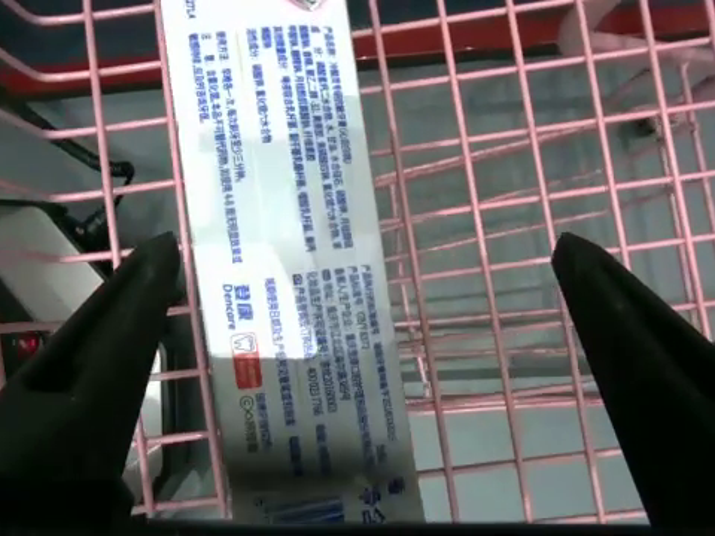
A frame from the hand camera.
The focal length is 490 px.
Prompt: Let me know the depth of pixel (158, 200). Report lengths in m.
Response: About 0.772 m

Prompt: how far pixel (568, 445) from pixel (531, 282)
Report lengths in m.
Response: About 0.238 m

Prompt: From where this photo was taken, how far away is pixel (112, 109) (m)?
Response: About 0.787 m

